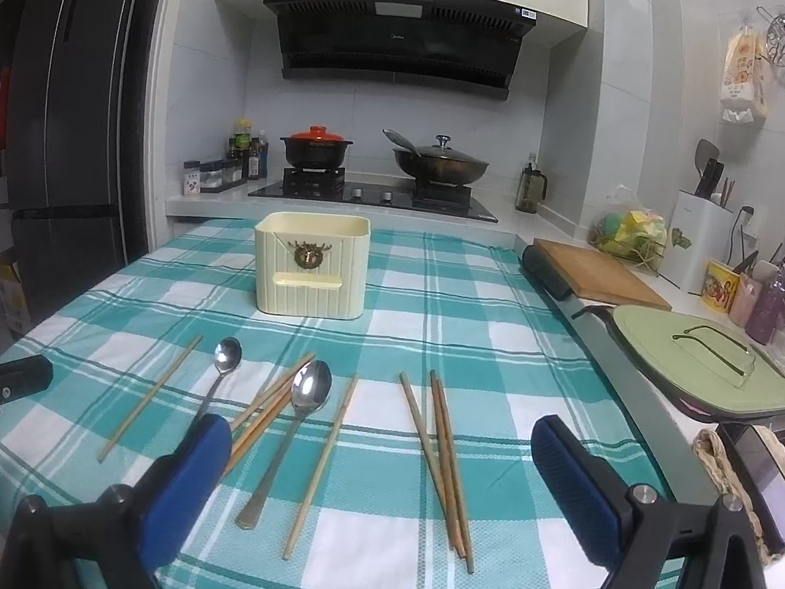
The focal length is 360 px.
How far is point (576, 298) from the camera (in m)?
0.529
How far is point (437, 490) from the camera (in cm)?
27.2
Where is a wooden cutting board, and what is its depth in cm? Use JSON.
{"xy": [598, 276], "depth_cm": 59.3}
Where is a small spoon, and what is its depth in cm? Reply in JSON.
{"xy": [312, 383], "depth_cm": 35.8}
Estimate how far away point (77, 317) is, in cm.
42.5
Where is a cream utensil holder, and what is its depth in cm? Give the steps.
Pixel: (312, 260)
Opposite edges: (256, 261), (367, 268)
Size in pixels = √((367 − 256)² + (268 − 261)²) = 111 px
True size ≈ 15.4 cm
Distance = focal length × true size ÷ size in pixels = 360 × 15.4 ÷ 111 = 49.9 cm
